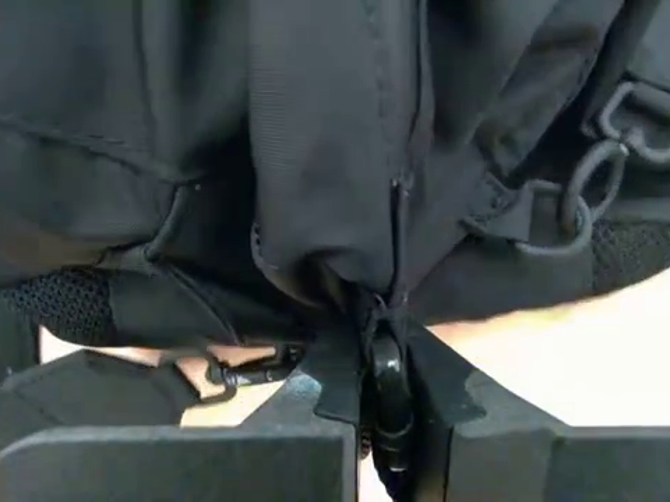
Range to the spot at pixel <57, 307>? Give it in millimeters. 143 mm.
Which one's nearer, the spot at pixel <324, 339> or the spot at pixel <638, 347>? The spot at pixel <324, 339>.
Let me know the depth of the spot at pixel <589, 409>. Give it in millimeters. 154 mm.
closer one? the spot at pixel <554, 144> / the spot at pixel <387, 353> The spot at pixel <387, 353>.
